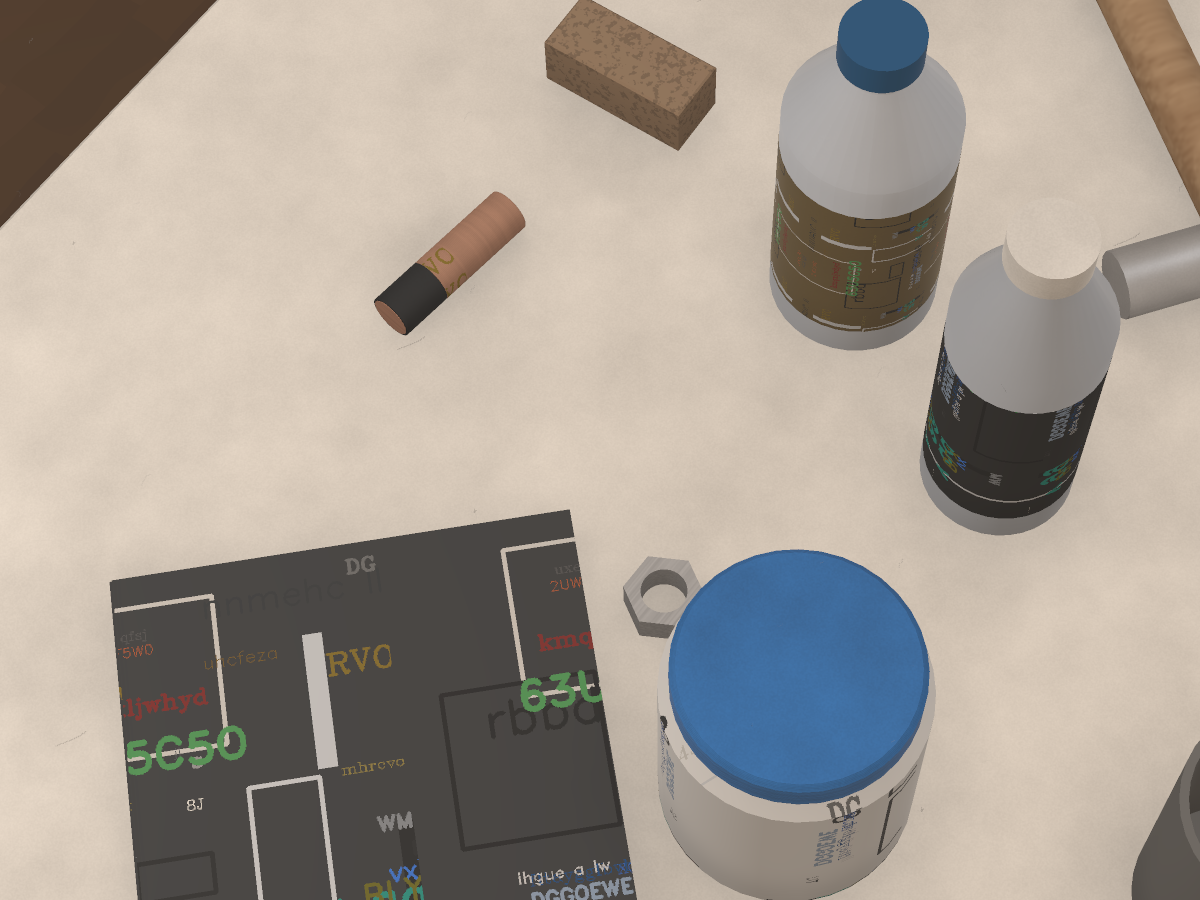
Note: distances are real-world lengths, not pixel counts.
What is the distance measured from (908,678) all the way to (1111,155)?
303 millimetres

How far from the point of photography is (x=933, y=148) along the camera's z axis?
3.048ft

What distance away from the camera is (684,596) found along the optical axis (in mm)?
990

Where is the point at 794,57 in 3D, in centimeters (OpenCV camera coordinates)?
(7.8, -15.8, 109.2)

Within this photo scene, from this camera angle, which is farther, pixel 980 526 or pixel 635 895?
pixel 980 526

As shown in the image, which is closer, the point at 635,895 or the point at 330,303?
the point at 635,895

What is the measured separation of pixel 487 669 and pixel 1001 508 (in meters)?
0.193

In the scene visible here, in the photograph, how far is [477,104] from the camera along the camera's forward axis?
3.561 feet

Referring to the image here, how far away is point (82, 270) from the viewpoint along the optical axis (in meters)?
1.055

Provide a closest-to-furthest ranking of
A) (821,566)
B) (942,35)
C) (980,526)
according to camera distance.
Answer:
(821,566)
(980,526)
(942,35)

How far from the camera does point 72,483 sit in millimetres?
1015

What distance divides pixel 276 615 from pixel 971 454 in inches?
9.98

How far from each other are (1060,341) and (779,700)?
0.150m

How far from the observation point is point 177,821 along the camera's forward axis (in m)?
0.941

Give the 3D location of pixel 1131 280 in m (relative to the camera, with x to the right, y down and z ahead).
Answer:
(0.198, -0.063, 1.015)

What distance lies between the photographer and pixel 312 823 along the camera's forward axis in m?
0.940

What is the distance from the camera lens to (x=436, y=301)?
3.389 ft
